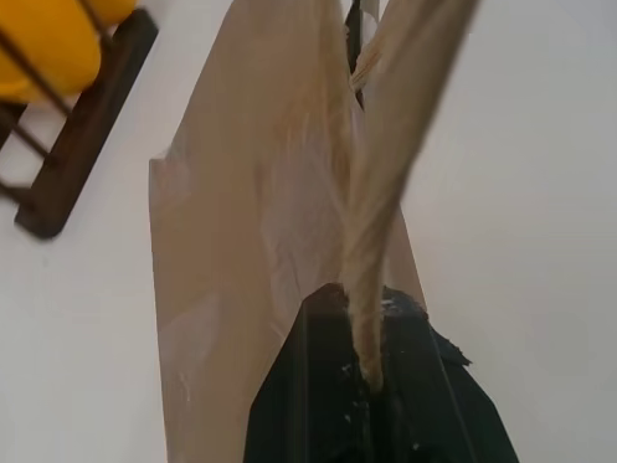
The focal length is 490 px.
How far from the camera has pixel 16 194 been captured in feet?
1.079

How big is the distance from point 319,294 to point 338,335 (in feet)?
0.041

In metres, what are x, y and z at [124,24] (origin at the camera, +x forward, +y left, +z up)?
(0.392, 0.145, 0.164)

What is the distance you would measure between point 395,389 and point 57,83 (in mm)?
371

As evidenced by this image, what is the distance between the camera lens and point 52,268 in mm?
311

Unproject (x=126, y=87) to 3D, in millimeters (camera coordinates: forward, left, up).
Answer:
(371, 137, 108)

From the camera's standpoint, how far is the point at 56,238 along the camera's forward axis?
1.057 ft

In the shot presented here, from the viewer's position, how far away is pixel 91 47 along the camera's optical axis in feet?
1.135

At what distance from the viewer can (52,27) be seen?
318 mm

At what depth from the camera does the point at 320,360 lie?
0.065 m

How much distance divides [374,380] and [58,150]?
33.6cm

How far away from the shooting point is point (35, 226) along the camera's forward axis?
32.1 centimetres

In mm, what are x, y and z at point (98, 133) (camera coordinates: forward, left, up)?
(347, 147, 69)

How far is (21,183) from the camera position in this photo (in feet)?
1.173

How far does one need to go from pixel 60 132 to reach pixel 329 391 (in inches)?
13.77

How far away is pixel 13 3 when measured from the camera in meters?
0.297
